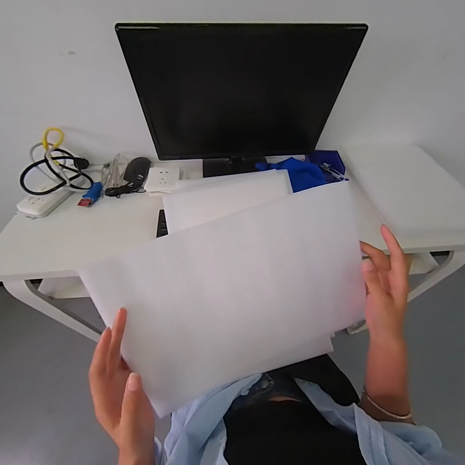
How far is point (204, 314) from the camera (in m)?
0.318
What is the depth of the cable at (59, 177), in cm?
61.1
